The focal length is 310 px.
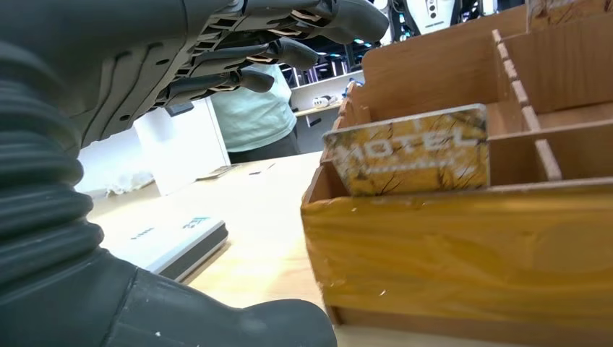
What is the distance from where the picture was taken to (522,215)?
0.114 m

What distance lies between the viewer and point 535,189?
111 mm

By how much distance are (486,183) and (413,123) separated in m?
0.040

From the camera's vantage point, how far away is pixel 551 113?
22.3cm

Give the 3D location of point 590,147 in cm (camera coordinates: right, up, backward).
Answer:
(11.7, 1.2, -12.7)

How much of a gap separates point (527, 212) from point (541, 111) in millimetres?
157

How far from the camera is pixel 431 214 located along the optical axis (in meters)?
0.126

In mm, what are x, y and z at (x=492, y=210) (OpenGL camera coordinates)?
(70, -13, -117)

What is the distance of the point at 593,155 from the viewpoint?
0.128 m

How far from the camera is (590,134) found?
4.95 inches

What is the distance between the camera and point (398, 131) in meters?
0.110

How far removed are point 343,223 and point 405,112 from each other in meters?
0.177

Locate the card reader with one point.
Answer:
(173, 242)

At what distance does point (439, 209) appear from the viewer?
124mm

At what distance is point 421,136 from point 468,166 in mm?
22
